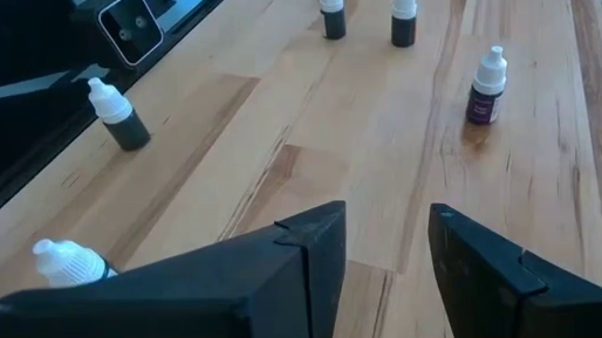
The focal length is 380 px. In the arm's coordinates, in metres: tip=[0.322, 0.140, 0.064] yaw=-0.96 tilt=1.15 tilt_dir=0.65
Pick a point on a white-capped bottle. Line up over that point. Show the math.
White-capped bottle: pixel (72, 264)
Spot straight below the gripper: (398, 322)
Gap right in the picture ≈ -0.122 m
Gap up in the picture ≈ 0.007 m
Picture right, in the arm's axes = (cos(yaw), sin(yaw)) = (cos(-0.96), sin(-0.96)) = (0.574, -0.819)
Picture up, in the arm's axes = (-sin(yaw), cos(yaw)) = (0.819, 0.574)
Move = gap right × picture right + gap up × picture up = -0.122 × (0.574, -0.819) + 0.007 × (0.819, 0.574) = (-0.064, 0.104) m
Goal = tip + move = (0.322, 0.140) + (-0.064, 0.104) = (0.258, 0.244) m
Length of the move = √((-0.064)² + 0.104²) = 0.122 m
Lined up before the move (within 0.02 m)? 0.122 ≥ 0.02, so no
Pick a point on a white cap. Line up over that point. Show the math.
White cap: pixel (113, 107)
Spot straight below the gripper: (398, 322)
Gap right in the picture ≈ -0.153 m
Gap up in the picture ≈ 0.107 m
Picture right, in the arm's axes = (cos(yaw), sin(yaw)) = (cos(-0.96), sin(-0.96)) = (0.574, -0.819)
Picture up, in the arm's axes = (-sin(yaw), cos(yaw)) = (0.819, 0.574)
Move = gap right × picture right + gap up × picture up = -0.153 × (0.574, -0.819) + 0.107 × (0.819, 0.574) = (0.000, 0.187) m
Goal = tip + move = (0.322, 0.140) + (0.000, 0.187) = (0.322, 0.327) m
Length of the move = √(0.000² + 0.187²) = 0.187 m
Lined up before the move (within 0.02 m)? 0.187 ≥ 0.02, so no
